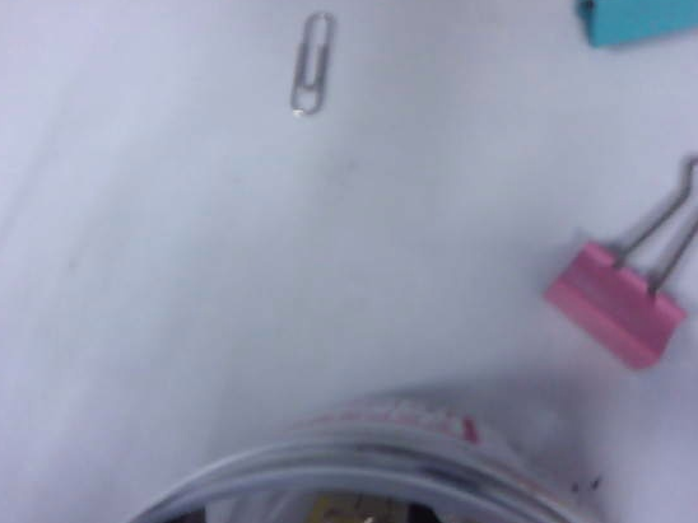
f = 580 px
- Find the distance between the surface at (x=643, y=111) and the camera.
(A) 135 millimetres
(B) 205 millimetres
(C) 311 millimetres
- A
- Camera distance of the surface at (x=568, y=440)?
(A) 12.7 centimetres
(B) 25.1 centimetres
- A
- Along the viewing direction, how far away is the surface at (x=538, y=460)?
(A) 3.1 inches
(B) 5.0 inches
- B
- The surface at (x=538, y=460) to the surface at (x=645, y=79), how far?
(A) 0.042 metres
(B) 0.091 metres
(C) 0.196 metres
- B
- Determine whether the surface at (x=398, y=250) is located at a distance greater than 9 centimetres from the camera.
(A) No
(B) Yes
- B
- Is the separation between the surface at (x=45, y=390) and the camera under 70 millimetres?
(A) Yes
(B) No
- B
